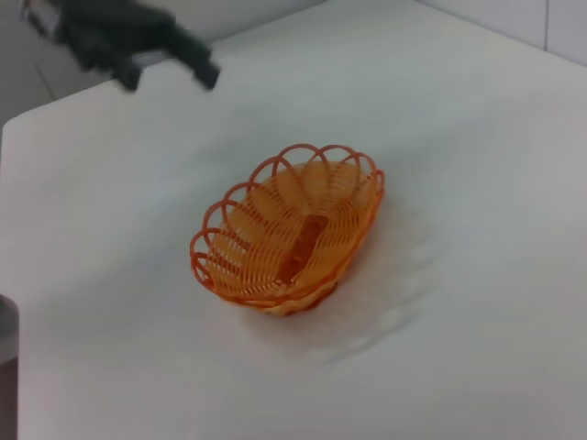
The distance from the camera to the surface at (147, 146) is 0.636m.
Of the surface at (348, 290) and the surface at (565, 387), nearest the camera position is the surface at (565, 387).
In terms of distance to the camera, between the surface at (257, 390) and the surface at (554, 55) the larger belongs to the surface at (554, 55).
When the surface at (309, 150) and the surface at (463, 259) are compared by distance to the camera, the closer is the surface at (463, 259).
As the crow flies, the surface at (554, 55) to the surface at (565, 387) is 0.408m.
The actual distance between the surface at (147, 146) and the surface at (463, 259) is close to 0.397m.
